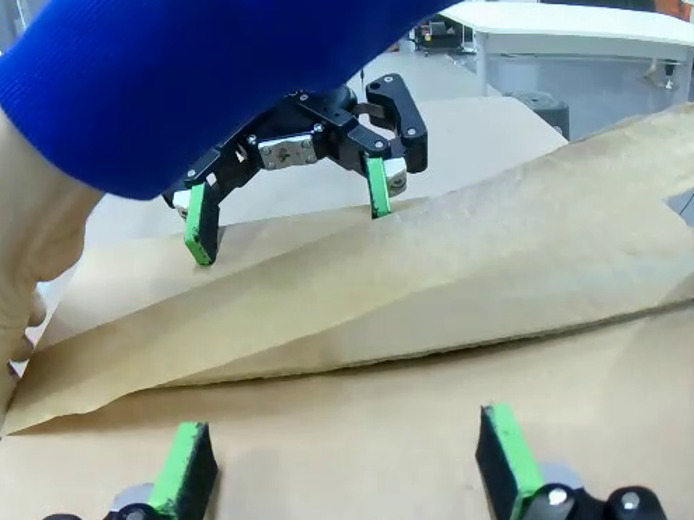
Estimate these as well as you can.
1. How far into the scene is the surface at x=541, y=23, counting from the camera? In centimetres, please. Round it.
From the lens, the surface at x=541, y=23 is about 132 cm away.
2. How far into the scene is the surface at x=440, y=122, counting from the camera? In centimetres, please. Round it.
From the lens, the surface at x=440, y=122 is about 67 cm away.
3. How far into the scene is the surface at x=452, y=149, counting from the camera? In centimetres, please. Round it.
From the lens, the surface at x=452, y=149 is about 59 cm away.
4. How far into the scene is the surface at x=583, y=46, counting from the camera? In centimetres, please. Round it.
From the lens, the surface at x=583, y=46 is about 129 cm away.
